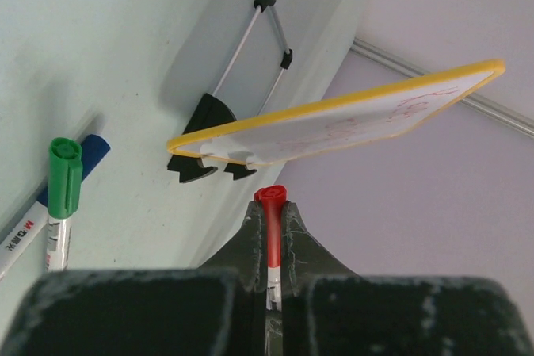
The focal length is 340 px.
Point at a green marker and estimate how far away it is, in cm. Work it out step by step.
Location: (64, 147)
Edges: (48, 204), (77, 205)
Span in the image = √((77 - 48)² + (205 - 204)²) = 29 px
Actual span ≈ 1.2 cm
Depth = focal length × actual span / span in the image = 340 × 1.2 / 29 = 14.1 cm
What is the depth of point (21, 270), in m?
0.180
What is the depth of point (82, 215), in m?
0.209
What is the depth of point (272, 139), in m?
0.268
